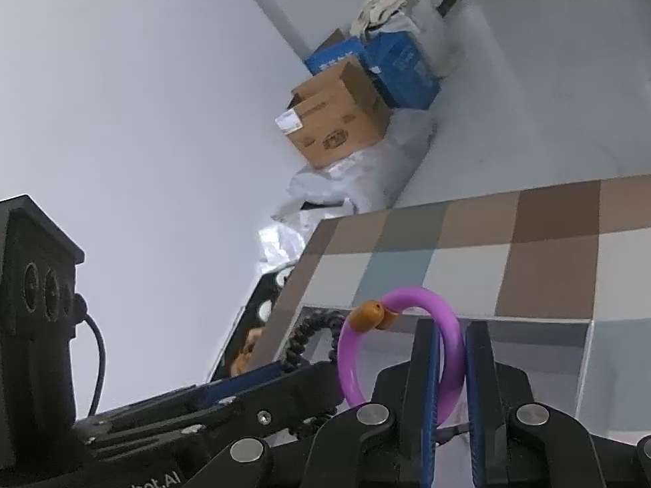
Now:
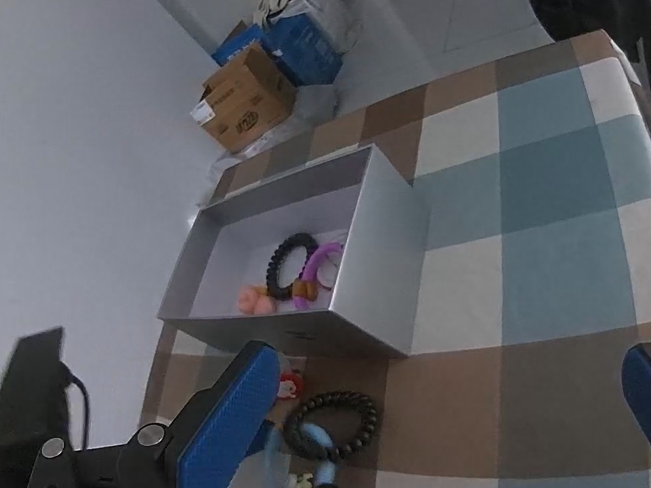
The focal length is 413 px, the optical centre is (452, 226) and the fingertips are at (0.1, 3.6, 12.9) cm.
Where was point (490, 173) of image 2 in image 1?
out of view
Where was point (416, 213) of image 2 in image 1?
[604, 382]
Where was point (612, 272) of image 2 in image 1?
out of view
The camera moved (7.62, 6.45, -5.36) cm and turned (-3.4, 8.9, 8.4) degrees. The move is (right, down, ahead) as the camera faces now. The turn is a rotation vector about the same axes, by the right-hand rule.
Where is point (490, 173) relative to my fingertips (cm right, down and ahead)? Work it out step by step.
Same point in image 1: out of view, so can't triangulate
Estimated depth ≈ 25.3 cm
Right of the camera = (x − centre x) × depth / focal length = (490 − 452) × 25.3 / 413 = 2.3 cm
Down from the camera = (y − centre y) × depth / focal length = (173 − 226) × 25.3 / 413 = -3.2 cm
From the fingertips = (right, down, depth) − fingertips = (2.3, -3.2, 25.3) − (0.1, 3.6, 12.9) = (2.2, -6.8, 12.4) cm
Would closing now pinch that exact spot? no
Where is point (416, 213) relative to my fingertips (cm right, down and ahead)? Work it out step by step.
Same point in image 1: (604, 382)
Lens distortion: too large to triangulate
Estimated depth ≈ 24.2 cm
Right of the camera = (x − centre x) × depth / focal length = (416 − 452) × 24.2 / 413 = -2.1 cm
Down from the camera = (y − centre y) × depth / focal length = (213 − 226) × 24.2 / 413 = -0.8 cm
From the fingertips = (right, down, depth) − fingertips = (-2.1, -0.8, 24.2) − (0.1, 3.6, 12.9) = (-2.2, -4.4, 11.3) cm
Would closing now pinch that exact spot? no
